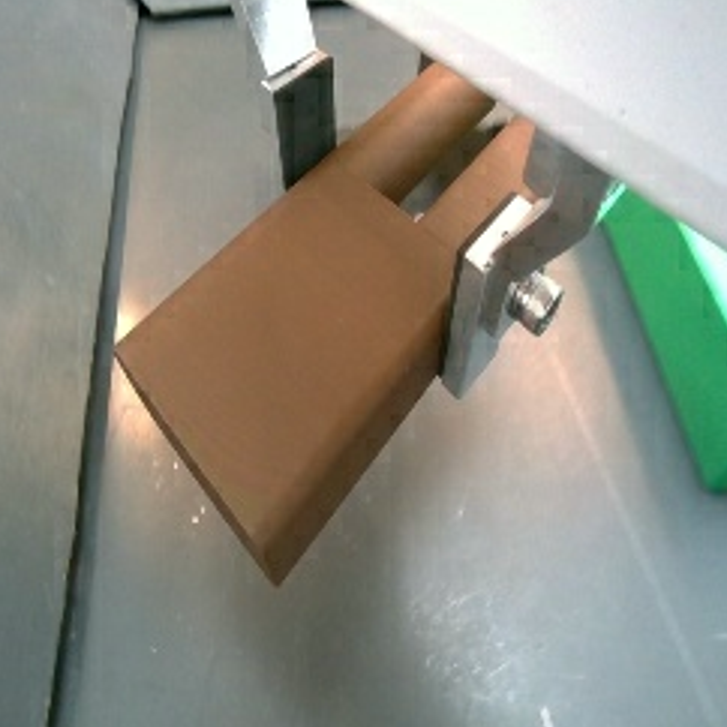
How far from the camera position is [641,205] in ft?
0.917

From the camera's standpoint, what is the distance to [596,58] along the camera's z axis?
0.199 feet

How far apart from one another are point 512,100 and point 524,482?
18.3 centimetres

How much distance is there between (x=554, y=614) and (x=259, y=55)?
0.646 ft

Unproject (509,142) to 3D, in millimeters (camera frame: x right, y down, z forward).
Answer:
(49, -56, 157)

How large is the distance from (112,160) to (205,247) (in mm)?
91

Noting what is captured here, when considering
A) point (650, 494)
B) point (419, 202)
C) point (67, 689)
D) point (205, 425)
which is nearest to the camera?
point (205, 425)

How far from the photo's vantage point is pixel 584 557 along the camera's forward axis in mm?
212

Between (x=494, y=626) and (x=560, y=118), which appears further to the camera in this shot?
(x=494, y=626)

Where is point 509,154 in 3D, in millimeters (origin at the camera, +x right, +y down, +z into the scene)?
(48, -52, 155)

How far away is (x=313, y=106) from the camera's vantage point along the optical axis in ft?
0.487

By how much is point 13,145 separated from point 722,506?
0.402 meters

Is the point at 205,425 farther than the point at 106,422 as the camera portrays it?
No

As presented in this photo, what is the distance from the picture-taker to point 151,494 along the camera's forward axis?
0.722 ft

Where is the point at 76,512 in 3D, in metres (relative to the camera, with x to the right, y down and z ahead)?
(-0.133, 0.052, 0.214)

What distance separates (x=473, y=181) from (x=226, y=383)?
3.54 inches

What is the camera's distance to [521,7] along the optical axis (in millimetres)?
65

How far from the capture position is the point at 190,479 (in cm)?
22.4

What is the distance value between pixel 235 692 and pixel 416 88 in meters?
0.187

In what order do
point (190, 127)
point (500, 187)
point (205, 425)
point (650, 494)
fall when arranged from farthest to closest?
point (190, 127) > point (650, 494) > point (500, 187) > point (205, 425)

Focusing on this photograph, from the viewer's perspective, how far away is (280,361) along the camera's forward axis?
11.8cm

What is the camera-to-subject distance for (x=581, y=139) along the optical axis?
0.066 metres

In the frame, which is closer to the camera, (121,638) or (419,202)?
(121,638)
